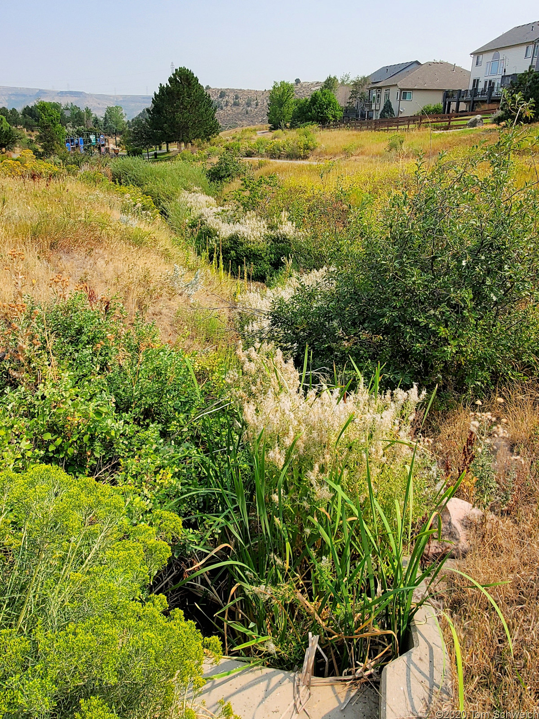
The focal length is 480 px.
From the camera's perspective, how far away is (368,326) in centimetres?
400

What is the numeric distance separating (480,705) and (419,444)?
47.4 inches

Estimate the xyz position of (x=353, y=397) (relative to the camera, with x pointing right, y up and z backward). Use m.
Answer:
(0.44, -0.20, -2.52)

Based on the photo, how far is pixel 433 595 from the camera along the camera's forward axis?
2053 millimetres

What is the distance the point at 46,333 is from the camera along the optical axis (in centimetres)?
339

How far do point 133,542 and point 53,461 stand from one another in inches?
54.8

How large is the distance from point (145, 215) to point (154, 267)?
3706mm

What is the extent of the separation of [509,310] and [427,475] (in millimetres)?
2132

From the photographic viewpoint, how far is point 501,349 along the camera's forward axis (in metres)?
3.71

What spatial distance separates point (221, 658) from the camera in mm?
1928

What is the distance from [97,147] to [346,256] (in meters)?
31.9

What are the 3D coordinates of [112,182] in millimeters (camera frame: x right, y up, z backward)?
(-4489, 5069, -13859)

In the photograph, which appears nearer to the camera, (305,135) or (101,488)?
(101,488)

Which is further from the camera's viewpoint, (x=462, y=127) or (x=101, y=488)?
(x=462, y=127)

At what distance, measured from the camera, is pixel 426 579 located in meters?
2.30

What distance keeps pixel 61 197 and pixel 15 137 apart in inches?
1538

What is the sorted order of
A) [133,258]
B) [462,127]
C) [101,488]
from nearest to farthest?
[101,488] → [133,258] → [462,127]

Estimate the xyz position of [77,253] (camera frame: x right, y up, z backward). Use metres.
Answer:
(-2.55, 1.40, -6.41)

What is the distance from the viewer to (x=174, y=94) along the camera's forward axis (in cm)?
3812

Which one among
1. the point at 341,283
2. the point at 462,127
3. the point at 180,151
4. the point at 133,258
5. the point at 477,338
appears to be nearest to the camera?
the point at 477,338

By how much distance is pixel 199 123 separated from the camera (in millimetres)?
39812

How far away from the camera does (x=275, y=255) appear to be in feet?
31.1

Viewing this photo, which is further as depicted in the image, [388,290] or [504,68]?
[504,68]
